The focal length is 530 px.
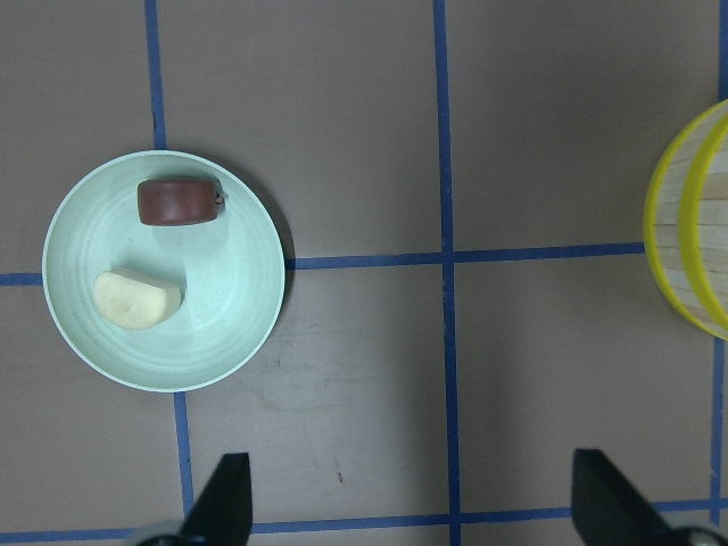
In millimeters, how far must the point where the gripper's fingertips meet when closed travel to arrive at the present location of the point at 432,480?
346

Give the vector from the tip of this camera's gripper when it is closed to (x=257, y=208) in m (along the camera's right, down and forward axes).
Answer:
(-0.104, -0.111, 0.274)

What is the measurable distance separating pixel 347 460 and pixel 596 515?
1.211 ft

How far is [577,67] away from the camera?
1.466 feet

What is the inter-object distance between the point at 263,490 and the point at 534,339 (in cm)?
27.9

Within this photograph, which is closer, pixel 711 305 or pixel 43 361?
pixel 711 305

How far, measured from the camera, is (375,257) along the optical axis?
0.459 metres

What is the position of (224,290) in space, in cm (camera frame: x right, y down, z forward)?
(-12.5, 1.6, 45.7)

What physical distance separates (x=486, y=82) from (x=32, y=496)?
1.796 ft

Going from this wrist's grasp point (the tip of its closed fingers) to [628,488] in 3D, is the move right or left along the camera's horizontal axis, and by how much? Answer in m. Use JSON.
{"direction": "right", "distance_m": 0.049}

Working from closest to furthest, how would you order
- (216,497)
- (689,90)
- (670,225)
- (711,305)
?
1. (216,497)
2. (711,305)
3. (670,225)
4. (689,90)

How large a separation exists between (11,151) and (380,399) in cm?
38.4

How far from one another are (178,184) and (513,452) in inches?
14.54

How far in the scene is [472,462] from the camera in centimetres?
47.7

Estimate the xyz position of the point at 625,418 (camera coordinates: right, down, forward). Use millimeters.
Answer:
(231, 132, 474)

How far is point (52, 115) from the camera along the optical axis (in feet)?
1.465

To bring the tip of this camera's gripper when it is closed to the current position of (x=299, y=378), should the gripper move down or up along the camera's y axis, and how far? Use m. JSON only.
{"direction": "down", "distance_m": 0.036}

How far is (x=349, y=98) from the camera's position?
1.469 feet

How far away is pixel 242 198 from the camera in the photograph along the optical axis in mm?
439

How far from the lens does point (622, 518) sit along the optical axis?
11.7 cm

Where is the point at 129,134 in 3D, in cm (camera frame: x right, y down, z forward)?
(-20.5, -11.7, 44.9)

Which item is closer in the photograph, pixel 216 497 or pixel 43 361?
pixel 216 497

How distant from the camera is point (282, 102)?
17.62 inches

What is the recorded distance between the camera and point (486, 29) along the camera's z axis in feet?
1.456

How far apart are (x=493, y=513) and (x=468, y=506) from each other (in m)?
0.024

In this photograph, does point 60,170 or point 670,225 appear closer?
point 670,225

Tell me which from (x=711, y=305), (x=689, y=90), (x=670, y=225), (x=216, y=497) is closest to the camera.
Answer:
(x=216, y=497)
